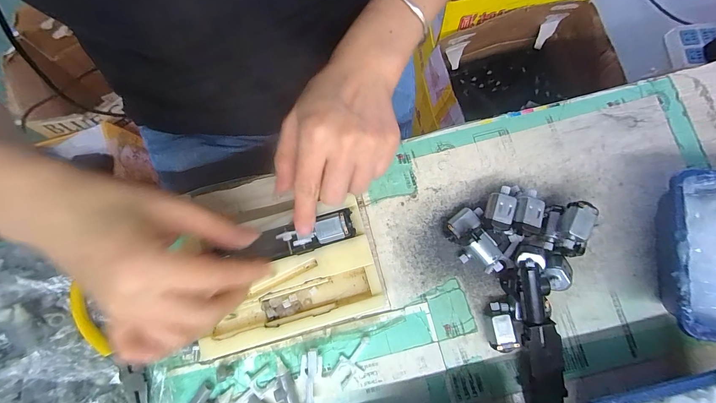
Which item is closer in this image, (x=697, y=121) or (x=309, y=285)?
(x=309, y=285)

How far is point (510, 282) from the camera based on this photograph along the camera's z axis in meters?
0.23

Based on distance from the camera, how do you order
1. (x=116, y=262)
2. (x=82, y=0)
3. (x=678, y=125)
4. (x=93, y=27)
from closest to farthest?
(x=116, y=262)
(x=82, y=0)
(x=93, y=27)
(x=678, y=125)

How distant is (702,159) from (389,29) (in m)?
0.28

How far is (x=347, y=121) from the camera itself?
0.20 meters

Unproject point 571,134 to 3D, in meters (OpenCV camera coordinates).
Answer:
(0.179, -0.056, 0.262)

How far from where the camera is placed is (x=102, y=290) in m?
0.15

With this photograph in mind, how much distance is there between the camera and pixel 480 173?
261 mm

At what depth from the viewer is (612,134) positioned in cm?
26.2

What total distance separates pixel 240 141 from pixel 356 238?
207mm

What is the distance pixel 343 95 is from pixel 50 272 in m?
0.26

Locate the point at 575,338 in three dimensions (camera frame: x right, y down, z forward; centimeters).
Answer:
(16.5, 10.4, 23.8)

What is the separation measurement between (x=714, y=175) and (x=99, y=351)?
17.68 inches

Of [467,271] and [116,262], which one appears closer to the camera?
[116,262]

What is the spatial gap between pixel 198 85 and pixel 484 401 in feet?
1.13

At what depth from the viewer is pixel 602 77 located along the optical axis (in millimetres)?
602

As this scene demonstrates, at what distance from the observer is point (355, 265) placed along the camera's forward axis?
0.760 ft

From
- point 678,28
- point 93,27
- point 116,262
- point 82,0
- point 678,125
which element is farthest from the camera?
point 678,28

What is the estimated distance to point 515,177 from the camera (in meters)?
0.26

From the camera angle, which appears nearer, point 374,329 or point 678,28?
point 374,329

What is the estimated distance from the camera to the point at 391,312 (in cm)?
24.5

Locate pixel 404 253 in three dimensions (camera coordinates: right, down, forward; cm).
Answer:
(3.7, 4.2, 25.3)

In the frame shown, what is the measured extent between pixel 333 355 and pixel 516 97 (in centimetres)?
67.5
